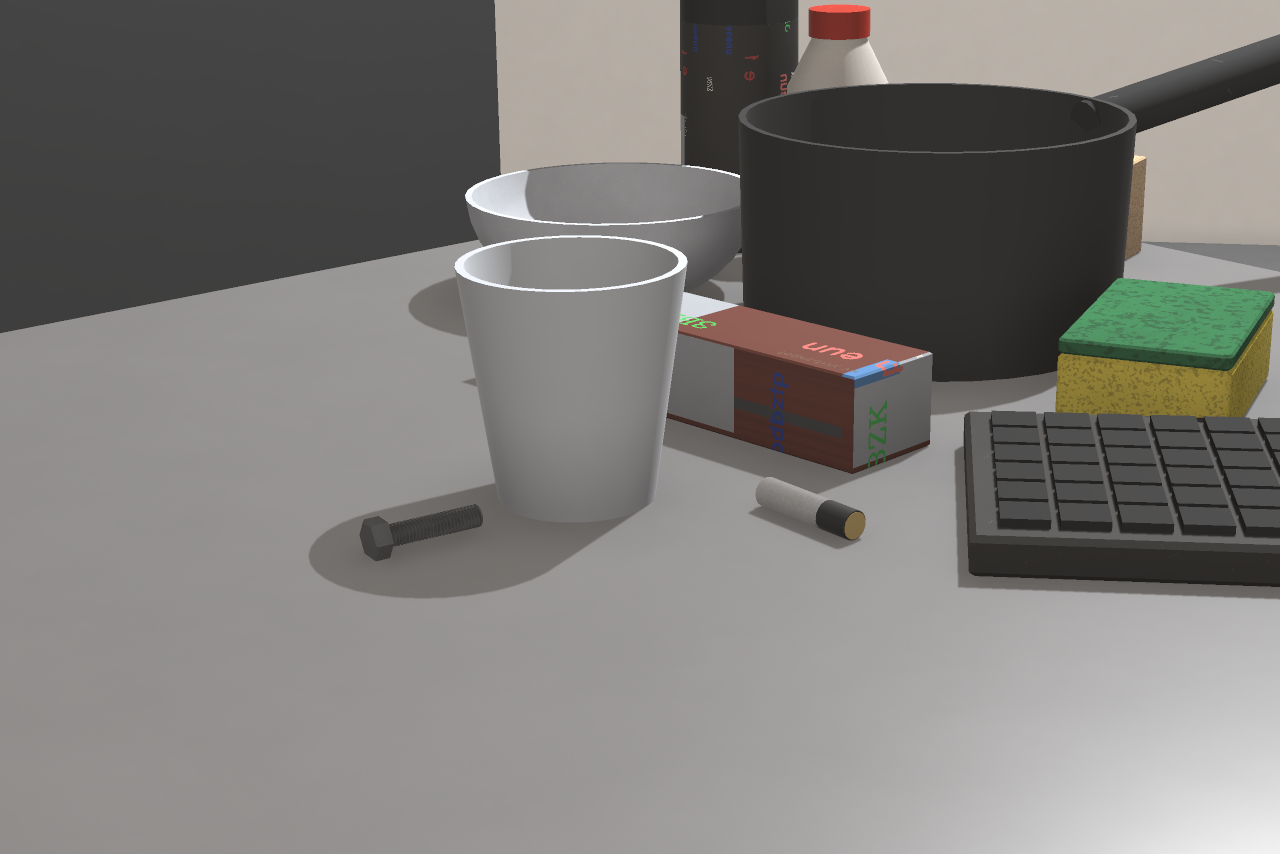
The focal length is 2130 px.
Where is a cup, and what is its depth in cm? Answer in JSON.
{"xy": [573, 368], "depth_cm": 70.0}
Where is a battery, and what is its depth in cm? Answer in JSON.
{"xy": [811, 508], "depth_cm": 71.3}
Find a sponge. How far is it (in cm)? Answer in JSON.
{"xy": [1166, 351], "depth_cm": 78.4}
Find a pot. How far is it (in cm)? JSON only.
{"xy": [956, 219], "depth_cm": 84.9}
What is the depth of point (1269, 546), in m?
0.66
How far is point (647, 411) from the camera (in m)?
0.72
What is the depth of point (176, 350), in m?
0.93
